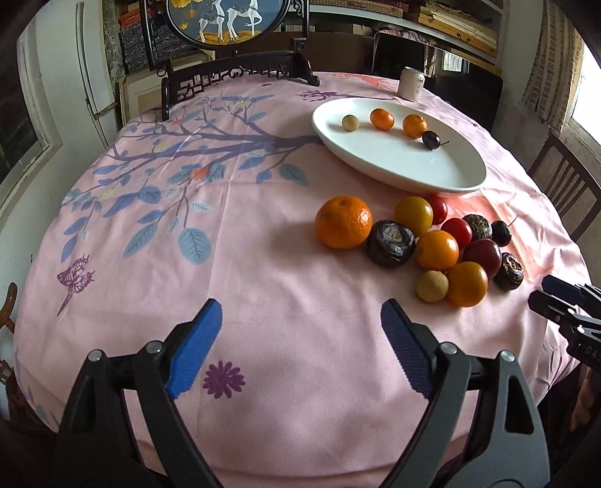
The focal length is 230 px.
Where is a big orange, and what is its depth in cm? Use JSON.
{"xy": [343, 222], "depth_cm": 16.1}
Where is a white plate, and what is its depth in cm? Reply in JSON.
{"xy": [443, 169], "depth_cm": 25.9}
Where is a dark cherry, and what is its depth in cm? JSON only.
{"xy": [432, 140], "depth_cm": 27.7}
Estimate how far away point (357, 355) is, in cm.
13.0
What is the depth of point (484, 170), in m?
0.224
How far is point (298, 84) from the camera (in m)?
0.488
